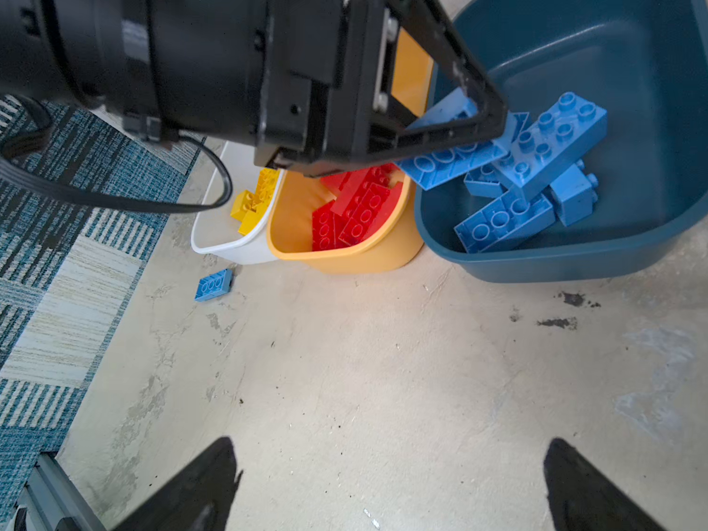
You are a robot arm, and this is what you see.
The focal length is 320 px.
(1) Moving forward 200 millimeters along where it's aimed, does the hand stay short of the blue lego seen at <214, 284>? Format: JSON
Solution: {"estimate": true}
(2) How distant is the dark teal container seen at <633, 54> from the gripper fingertips (millimetres)? Format: JSON
Solution: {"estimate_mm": 329}
(3) With respect to the gripper, is the blue lego seen at <214, 284> located on the left or on the right? Format: JSON
Solution: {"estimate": "left"}
(4) Tell me the along-axis distance from the gripper's tips to the yellow-orange container seen at <391, 246>. Use millimetres. Format: JSON
Solution: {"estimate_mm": 176}
